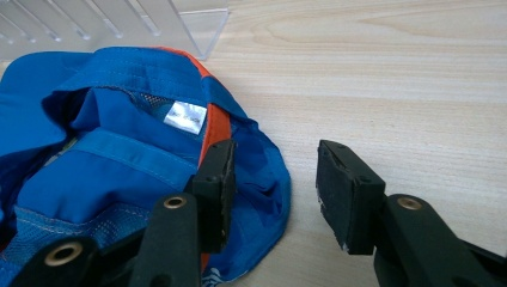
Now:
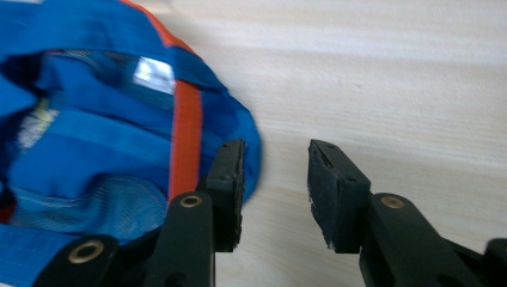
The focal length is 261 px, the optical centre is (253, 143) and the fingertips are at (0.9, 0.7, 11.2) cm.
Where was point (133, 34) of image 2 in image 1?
[171, 78]
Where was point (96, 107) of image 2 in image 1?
[126, 131]
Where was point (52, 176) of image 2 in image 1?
[61, 194]
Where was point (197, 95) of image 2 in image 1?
[227, 122]
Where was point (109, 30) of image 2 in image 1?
[150, 75]
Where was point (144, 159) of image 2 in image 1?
[164, 181]
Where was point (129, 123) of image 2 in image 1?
[156, 147]
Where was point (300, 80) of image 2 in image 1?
[331, 121]
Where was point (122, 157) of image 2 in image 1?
[142, 177]
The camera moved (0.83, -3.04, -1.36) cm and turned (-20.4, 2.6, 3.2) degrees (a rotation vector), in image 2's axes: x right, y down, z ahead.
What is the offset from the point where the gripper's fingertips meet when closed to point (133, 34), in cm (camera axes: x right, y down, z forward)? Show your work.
In image 1: (171, 78)
Lens distortion: small
Corrected for the turn = (171, 78) rotated by (20.4, -2.6, -3.2) degrees = (135, -31)
Disparity in y = -31 - 34 = -65 px
Pixels from centre = -31 - 143 = -174 px
Depth = (focal length * move down - pixels from centre * move ahead) / disparity = (261 * (-3.04) - (-174) * (-1.36)) / (-65) = (-793.44 - 236.64) / (-65) = -1030.08 / (-65) = 15.8 cm
Right of the camera = (x - centre x) * depth / focal length = (133 - 253) * 15.8 / 261 = -7.3 cm
Down from the camera = (y - centre y) * depth / focal length = (34 - 143) * 15.8 / 261 = -6.6 cm
From the fingertips = (right, down, depth) - fingertips = (-7.3, -6.6, 15.8) - (0.9, 0.7, 11.2) = (-8.2, -7.3, 4.6) cm
If I closed now, would that point be between the fingertips? no
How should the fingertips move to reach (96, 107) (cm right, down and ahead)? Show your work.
In image 1: (126, 131)
Lens distortion: small
Corrected for the turn = (126, 131) rotated by (20.4, -2.6, -3.2) degrees = (96, 39)
Disparity in y = 39 - 107 = -68 px
Pixels from centre = 39 - 143 = -104 px
Depth = (focal length * move down - pixels from centre * move ahead) / disparity = (261 * (-3.04) - (-104) * (-1.36)) / (-68) = (-793.44 - 141.44) / (-68) = -934.88 / (-68) = 13.7 cm
Right of the camera = (x - centre x) * depth / focal length = (96 - 253) * 13.7 / 261 = -8.2 cm
Down from the camera = (y - centre y) * depth / focal length = (107 - 143) * 13.7 / 261 = -1.9 cm
From the fingertips = (right, down, depth) - fingertips = (-8.2, -1.9, 13.7) - (0.9, 0.7, 11.2) = (-9.1, -2.6, 2.5) cm
If I closed now, would that point be between the fingertips? no
